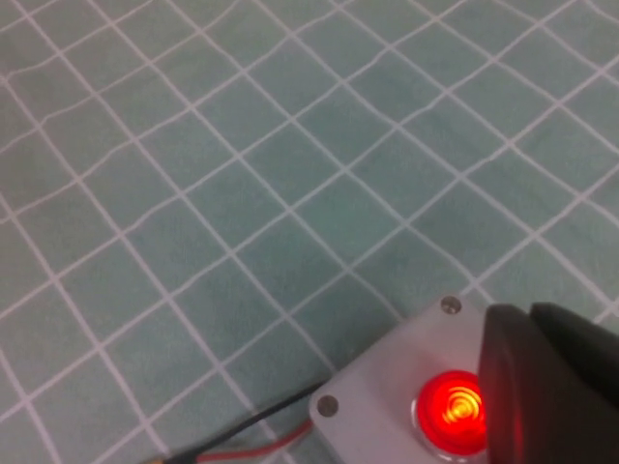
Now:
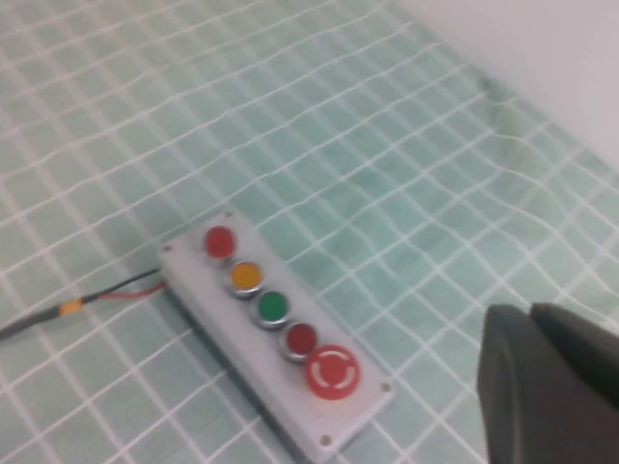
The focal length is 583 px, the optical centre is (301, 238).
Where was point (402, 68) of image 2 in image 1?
out of view
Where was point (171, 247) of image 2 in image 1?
[338, 405]
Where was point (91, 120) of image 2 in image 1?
[161, 92]
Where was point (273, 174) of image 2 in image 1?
[489, 161]
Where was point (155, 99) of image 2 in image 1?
[261, 40]
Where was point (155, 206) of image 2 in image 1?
[281, 248]
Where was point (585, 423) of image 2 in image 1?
on the gripper
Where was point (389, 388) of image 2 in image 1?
out of view
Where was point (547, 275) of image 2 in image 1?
out of view
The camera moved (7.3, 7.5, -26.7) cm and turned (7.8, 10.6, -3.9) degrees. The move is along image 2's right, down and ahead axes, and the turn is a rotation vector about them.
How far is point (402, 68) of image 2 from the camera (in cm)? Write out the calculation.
Match in image 1: out of view, so can't triangulate
Depth by eye ≈ 73.6 cm
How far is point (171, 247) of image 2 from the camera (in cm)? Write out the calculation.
Match in image 1: (338, 405)
Lens distortion: small
Without the rotation = (338, 405) rotated by (-7.8, -10.6, 3.9) degrees = (214, 495)
Parallax in y = 495 - 247 = 248 px
Pixels from centre = 495 - 238 = 257 px
Depth = (focal length · move down - pixels from centre · move ahead) / parallax = (583 · 7.5 - 257 · (-26.7)) / 248 = (4372.5 - (-6861.9)) / 248 = 11234.4 / 248 = 45.3 cm
